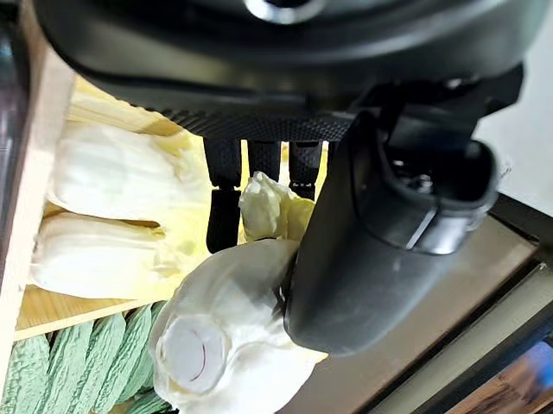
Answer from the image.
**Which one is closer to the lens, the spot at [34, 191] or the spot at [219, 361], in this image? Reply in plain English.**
The spot at [219, 361] is closer to the camera.

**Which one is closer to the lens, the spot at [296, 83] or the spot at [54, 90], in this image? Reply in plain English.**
The spot at [296, 83] is closer to the camera.

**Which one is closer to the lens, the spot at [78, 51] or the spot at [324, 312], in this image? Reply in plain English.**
The spot at [78, 51] is closer to the camera.

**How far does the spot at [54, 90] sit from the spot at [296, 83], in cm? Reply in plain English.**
~18.1 centimetres

